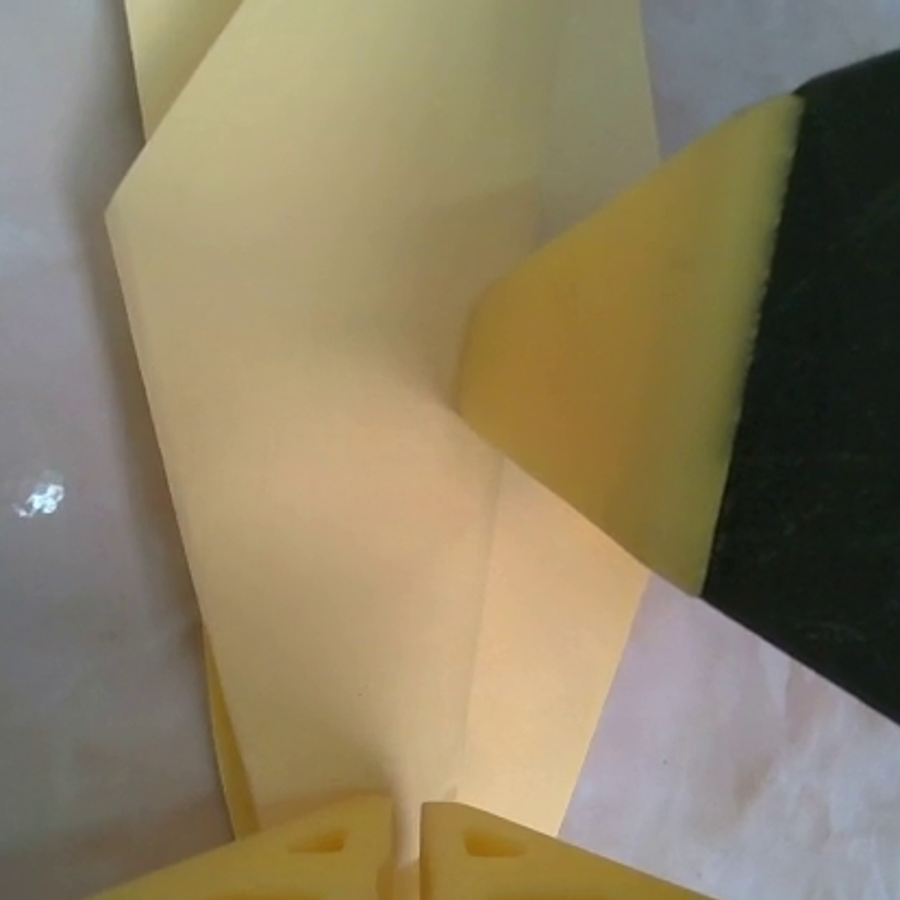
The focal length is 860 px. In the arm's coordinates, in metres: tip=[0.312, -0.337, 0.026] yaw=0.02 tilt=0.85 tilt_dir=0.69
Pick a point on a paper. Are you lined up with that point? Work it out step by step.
Paper: pixel (418, 618)
Where the gripper would land, going straight down: (345, 817)
Offset right in the picture ≈ 0.008 m
Offset up in the picture ≈ 0.024 m
Picture right, in the arm's axes = (cos(yaw), sin(yaw)) = (cos(0.02), sin(0.02)) = (1.000, 0.020)
Picture up, in the arm's axes = (-sin(yaw), cos(yaw)) = (-0.020, 1.000)
Move = offset right * picture right + offset up * picture up = 0.008 * (1.000, 0.020) + 0.024 * (-0.020, 1.000) = (0.008, 0.024) m
Goal = tip + move = (0.312, -0.337) + (0.008, 0.024) = (0.320, -0.313) m
Length of the move = sqrt(0.008^2 + 0.024^2) = 0.025 m
Lined up (within 0.02 m)? 0.025 >= 0.02, so no
